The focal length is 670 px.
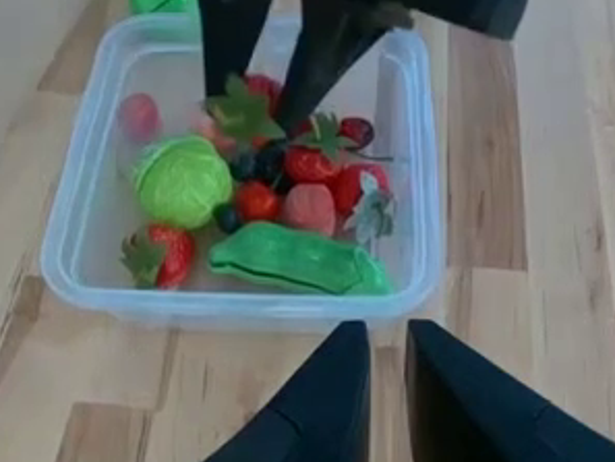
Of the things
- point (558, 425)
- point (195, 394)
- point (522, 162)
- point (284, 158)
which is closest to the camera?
point (558, 425)

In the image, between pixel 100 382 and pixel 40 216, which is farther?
pixel 40 216

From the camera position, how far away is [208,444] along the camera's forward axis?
1.018ft

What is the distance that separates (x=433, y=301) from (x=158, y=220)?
0.15 m

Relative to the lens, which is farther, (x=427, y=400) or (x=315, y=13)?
(x=315, y=13)

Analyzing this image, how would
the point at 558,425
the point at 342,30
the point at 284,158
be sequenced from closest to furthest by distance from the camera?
1. the point at 558,425
2. the point at 342,30
3. the point at 284,158

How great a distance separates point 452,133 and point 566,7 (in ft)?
0.47

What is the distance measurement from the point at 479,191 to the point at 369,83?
0.318 feet

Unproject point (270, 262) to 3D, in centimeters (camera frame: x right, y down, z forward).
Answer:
(-1.8, 1.5, 33.0)

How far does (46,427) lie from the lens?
0.32 metres

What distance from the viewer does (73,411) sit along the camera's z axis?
1.049 ft

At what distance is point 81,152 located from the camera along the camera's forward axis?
14.28 inches

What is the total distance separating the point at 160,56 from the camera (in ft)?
1.35

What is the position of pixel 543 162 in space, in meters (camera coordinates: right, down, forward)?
(0.137, -0.040, 0.388)

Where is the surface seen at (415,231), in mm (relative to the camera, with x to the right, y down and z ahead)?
(54, 0, 335)

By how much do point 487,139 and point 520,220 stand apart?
5.7 cm

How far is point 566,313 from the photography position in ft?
1.11

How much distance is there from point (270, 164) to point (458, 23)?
0.13 metres

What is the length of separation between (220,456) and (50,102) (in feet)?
1.30

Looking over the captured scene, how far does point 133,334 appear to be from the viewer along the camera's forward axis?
339mm

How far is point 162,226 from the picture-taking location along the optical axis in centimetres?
35.0

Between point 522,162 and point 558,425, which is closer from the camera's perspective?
point 558,425

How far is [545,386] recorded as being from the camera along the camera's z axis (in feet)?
1.05
